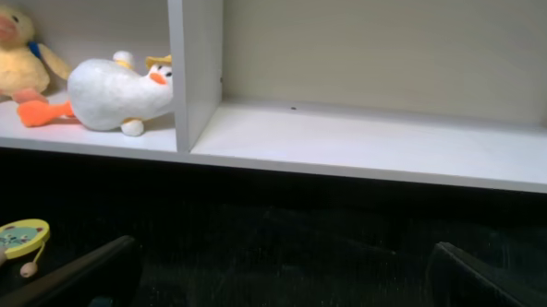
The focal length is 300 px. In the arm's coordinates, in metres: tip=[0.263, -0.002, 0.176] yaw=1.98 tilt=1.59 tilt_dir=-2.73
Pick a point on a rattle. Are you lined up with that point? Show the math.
Rattle: at (20, 237)
Where the gripper would land if lowered straight down: below the picture
Offset right in the picture ~ -0.243 m
Offset up in the picture ~ 0.136 m
Picture right, in the arm's axes = (cos(yaw), sin(yaw)) = (cos(1.98), sin(1.98)) = (-0.398, 0.917)
Picture up, in the arm's axes = (-sin(yaw), cos(yaw)) = (-0.917, -0.398)
Move = offset right * picture right + offset up * picture up = -0.243 * (-0.398, 0.917) + 0.136 * (-0.917, -0.398) = (-0.028, -0.277) m
Target = tip + move = (0.263, -0.002) + (-0.028, -0.277) = (0.235, -0.279) m
Distance to move = sqrt((-0.028)**2 + (-0.277)**2) = 0.278 m
Lined up (within 0.02 m)? 0.278 >= 0.02, so no
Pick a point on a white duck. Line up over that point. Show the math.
White duck: at (118, 99)
Where the gripper would land if lowered straight down: below the picture
Offset right in the picture ~ -0.169 m
Offset up in the picture ~ 0.215 m
Picture right, in the arm's axes = (cos(yaw), sin(yaw)) = (cos(1.98), sin(1.98)) = (-0.398, 0.917)
Picture up, in the arm's axes = (-sin(yaw), cos(yaw)) = (-0.917, -0.398)
Move = offset right * picture right + offset up * picture up = -0.169 * (-0.398, 0.917) + 0.215 * (-0.917, -0.398) = (-0.130, -0.241) m
Target = tip + move = (0.263, -0.002) + (-0.130, -0.241) = (0.133, -0.243) m
Distance to move = sqrt((-0.130)**2 + (-0.241)**2) = 0.274 m
Lined up already (within 0.02 m)? 0.274 >= 0.02, so no
